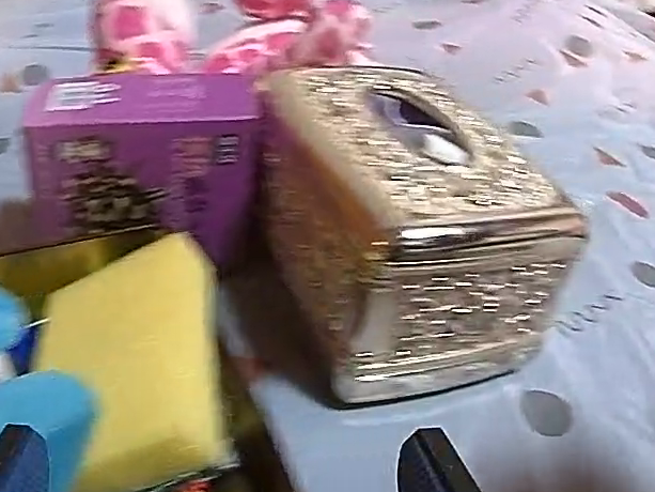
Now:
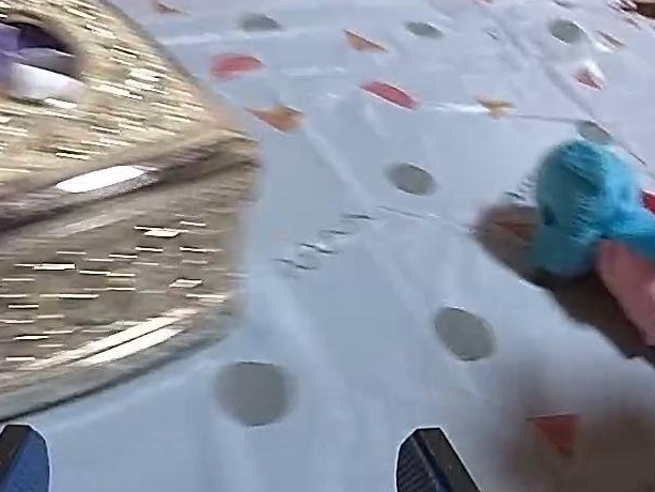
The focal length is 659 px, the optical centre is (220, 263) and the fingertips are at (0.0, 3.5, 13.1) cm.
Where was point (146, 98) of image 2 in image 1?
[518, 175]
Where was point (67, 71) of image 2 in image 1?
[454, 143]
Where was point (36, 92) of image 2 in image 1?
[441, 155]
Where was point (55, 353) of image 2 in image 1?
[424, 354]
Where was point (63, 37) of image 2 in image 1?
[438, 116]
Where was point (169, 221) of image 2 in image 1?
[530, 266]
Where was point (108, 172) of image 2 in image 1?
[501, 222]
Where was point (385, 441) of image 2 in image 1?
[631, 463]
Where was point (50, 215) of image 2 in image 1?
[466, 245]
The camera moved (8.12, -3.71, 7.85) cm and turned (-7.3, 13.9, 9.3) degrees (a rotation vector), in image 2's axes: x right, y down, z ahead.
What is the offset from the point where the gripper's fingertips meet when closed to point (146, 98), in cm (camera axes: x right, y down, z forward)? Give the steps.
Same point in image 1: (518, 175)
Lens distortion: too large to triangulate
Depth by eye ≈ 21.8 cm
Right of the camera ≈ -2.5 cm
Down from the camera ≈ -5.6 cm
From the fingertips = (right, down, depth) - fingertips = (-2.5, -5.6, 21.8) - (0.0, 3.5, 13.1) = (-2.5, -9.1, 8.7) cm
If I closed now, would that point be between the fingertips? no
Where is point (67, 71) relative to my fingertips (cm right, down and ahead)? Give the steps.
Same point in image 1: (454, 143)
Lens distortion: too large to triangulate
Depth by eye ≈ 22.5 cm
Right of the camera ≈ -5.5 cm
Down from the camera ≈ -6.9 cm
From the fingertips = (right, down, depth) - fingertips = (-5.5, -6.9, 22.5) - (0.0, 3.5, 13.1) = (-5.5, -10.4, 9.4) cm
If I closed now, would that point be between the fingertips? no
